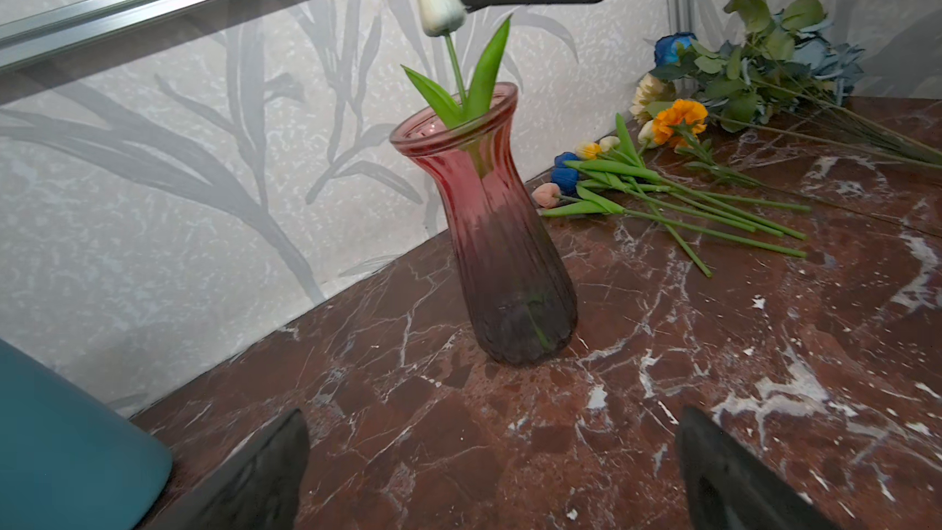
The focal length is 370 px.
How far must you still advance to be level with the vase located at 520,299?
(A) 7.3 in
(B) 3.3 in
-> A
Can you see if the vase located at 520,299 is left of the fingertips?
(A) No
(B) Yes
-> A
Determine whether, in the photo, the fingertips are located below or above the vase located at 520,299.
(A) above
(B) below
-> B
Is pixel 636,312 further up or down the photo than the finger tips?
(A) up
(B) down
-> A
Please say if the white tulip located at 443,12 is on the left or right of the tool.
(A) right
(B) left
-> B
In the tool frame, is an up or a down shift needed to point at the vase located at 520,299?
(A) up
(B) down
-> B
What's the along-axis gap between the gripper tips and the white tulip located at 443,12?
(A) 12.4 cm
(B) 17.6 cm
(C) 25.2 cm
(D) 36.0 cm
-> C
